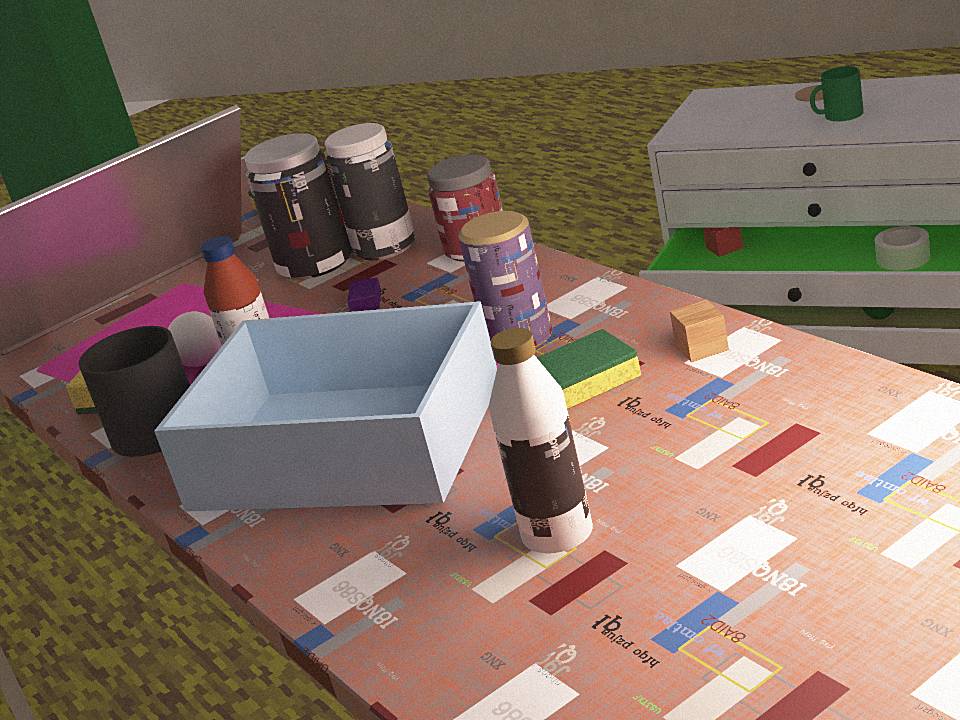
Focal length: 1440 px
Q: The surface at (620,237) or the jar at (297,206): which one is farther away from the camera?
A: surface at (620,237)
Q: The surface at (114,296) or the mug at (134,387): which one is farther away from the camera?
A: surface at (114,296)
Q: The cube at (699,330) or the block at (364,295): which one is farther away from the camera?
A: block
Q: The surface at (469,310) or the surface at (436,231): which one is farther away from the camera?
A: surface at (436,231)
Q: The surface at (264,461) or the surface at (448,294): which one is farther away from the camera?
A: surface at (448,294)
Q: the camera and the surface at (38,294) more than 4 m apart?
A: No.
